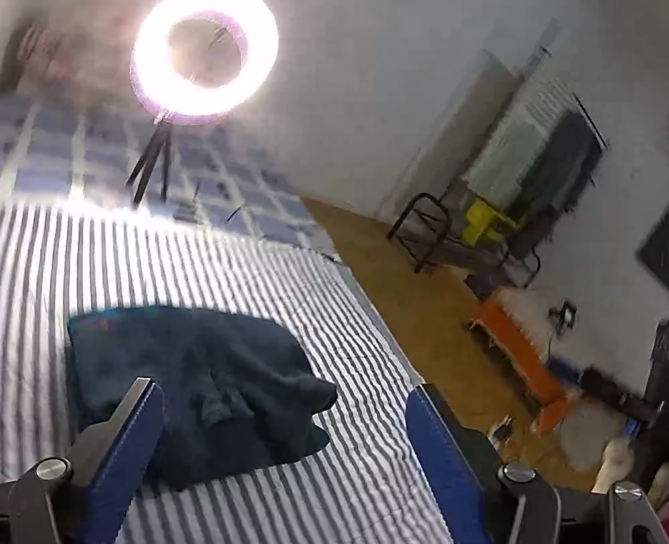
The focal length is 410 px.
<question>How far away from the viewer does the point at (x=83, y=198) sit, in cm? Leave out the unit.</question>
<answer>73.7</answer>
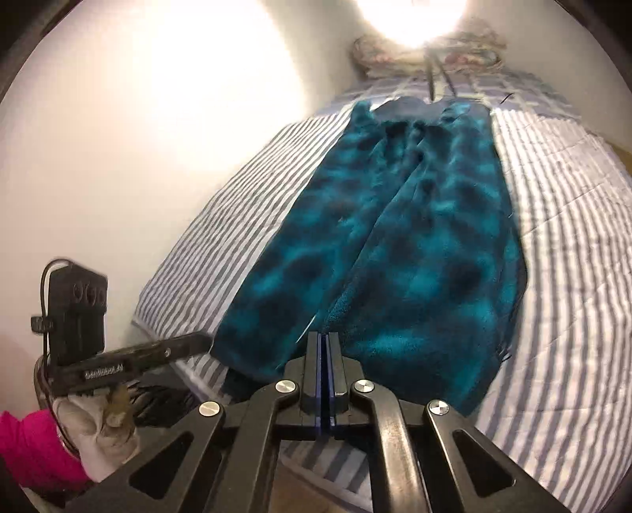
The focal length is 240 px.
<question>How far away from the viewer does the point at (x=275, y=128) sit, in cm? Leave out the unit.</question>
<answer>64.2</answer>
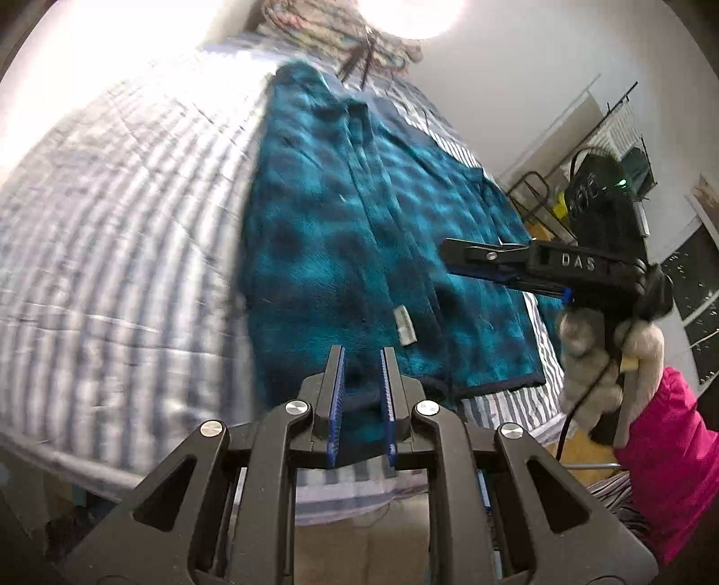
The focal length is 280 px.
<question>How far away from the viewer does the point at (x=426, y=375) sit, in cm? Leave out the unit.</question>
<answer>19.7</answer>
